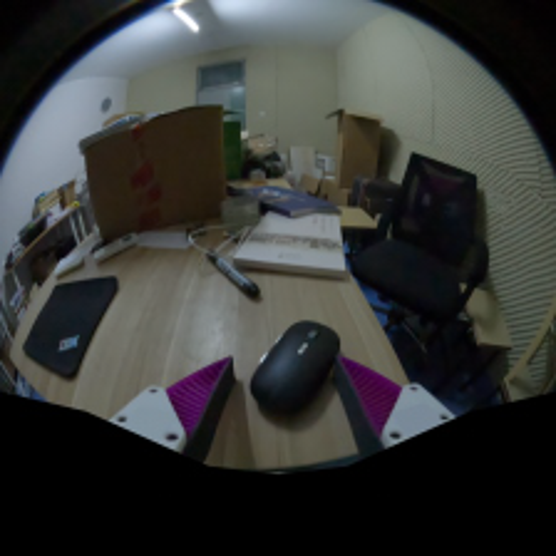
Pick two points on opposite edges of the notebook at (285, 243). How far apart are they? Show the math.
Real span ≈ 16.6 cm
Edges: (247, 242), (341, 246)
Span in the image = √((341 - 247)² + (246 - 242)²) = 94 px
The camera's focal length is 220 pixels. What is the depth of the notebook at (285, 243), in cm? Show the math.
Depth = focal length · real span / span in the image = 220 · 16.6 / 94 = 38.9 cm
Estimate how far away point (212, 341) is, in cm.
22.6
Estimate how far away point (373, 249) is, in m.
0.955
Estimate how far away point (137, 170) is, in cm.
40.7
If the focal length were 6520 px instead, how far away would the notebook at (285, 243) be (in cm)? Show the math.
Depth = focal length · real span / span in the image = 6520 · 16.6 / 94 = 1151.4 cm
